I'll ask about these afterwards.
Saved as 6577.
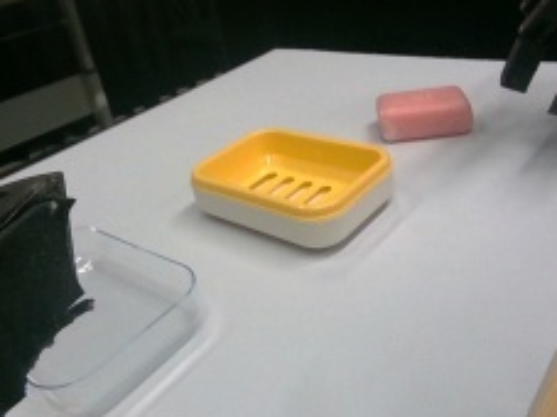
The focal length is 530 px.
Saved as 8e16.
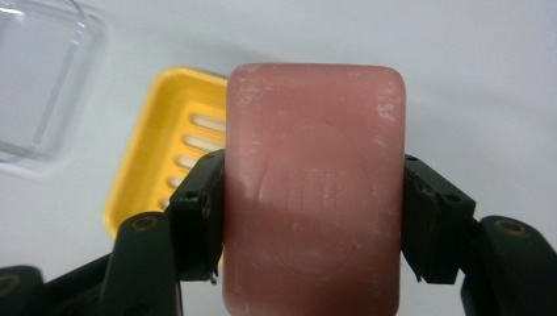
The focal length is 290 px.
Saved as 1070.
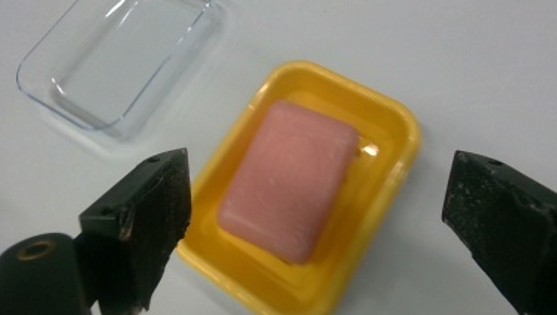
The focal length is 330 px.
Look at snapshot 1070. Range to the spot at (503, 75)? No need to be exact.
Approximately 209 millimeters.
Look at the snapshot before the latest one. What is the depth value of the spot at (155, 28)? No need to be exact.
I'd say 245 millimeters.
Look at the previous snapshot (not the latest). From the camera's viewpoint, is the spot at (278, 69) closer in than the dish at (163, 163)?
Yes.
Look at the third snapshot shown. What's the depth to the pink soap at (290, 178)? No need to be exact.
Approximately 162 millimeters.
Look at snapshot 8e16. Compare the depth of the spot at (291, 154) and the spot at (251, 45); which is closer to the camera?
The spot at (291, 154) is in front.
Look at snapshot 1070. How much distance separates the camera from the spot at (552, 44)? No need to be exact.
The spot at (552, 44) sits about 212 millimeters away.
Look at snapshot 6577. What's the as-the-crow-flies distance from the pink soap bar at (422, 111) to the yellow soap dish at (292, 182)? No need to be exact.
Roughly 131 millimeters.
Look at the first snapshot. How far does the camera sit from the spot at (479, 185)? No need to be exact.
Roughly 375 millimeters from the viewpoint.
